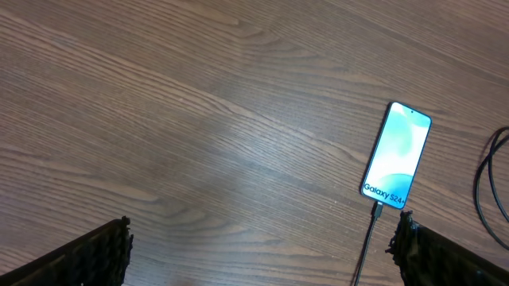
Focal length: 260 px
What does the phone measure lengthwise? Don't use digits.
sixteen centimetres
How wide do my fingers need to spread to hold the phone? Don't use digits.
eight centimetres
